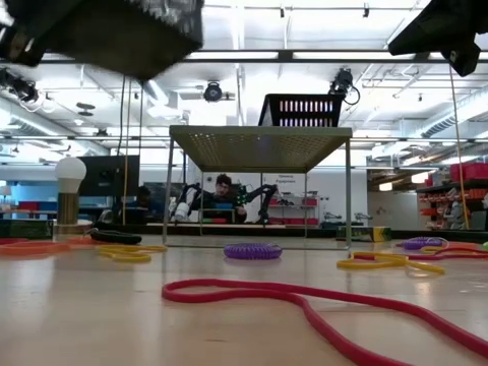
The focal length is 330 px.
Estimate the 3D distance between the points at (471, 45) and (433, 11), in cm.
7.5
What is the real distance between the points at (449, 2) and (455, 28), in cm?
2.8
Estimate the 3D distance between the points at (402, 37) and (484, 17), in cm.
8.9
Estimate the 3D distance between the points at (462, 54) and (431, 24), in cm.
10.6
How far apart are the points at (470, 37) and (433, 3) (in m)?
0.068
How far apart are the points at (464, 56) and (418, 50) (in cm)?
10.1
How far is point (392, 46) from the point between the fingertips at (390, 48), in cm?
0.6
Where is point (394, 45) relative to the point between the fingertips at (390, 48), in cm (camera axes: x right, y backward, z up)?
0.1, 0.7, 0.1
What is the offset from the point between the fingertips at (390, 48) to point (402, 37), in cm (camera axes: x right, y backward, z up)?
0.7, 1.1, 0.8
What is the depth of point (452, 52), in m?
0.421
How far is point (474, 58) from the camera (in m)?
0.390
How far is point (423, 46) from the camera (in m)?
0.367
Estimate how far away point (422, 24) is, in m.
0.357
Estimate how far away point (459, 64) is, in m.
0.427
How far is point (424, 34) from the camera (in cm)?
35.4
